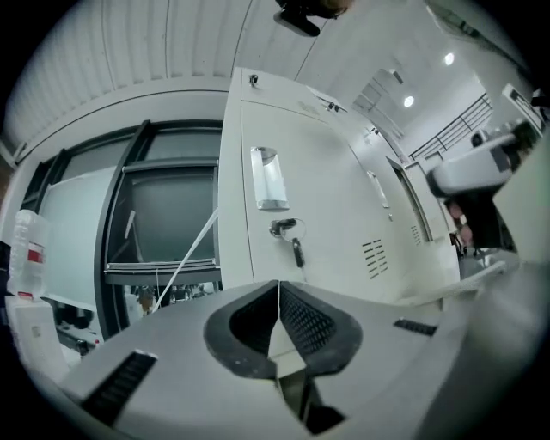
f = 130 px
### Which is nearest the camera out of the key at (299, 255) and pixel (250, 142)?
The key at (299, 255) is nearer the lens.

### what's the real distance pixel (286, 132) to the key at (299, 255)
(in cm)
I get 22.5 cm.

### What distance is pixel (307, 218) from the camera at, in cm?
Maybe 16.6 cm.

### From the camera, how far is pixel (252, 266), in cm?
Maybe 12.3 cm.

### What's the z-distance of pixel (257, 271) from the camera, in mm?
About 123 mm from the camera.

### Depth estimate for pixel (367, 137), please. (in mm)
Close to 431 mm.

